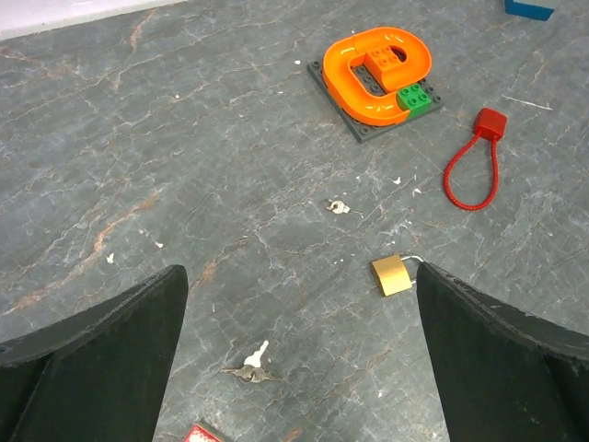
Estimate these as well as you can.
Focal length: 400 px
[request] Determine whether the point at [500, 295] is located at a distance greater than 940 millimetres from the camera.
A: No
B: Yes
[reply] A
[request] Determine whether the point at [157, 87] is located at a distance greater than 400 millimetres from the camera.
A: Yes
B: No
[reply] A
[request] Determine whether the point at [72, 190] is located at a distance greater than 200 millimetres from the camera.
A: No
B: Yes
[reply] B
[request] Determine whether the point at [558, 217] is located at a distance greater than 300 millimetres from the camera.
A: Yes
B: No
[reply] A
[request] Determine whether the point at [235, 335] is located at a distance greater than 200 millimetres from the camera.
A: Yes
B: No
[reply] A
[request] Determine whether the point at [387, 28] is located at a distance greater than 300 millimetres from the camera.
A: Yes
B: No
[reply] A
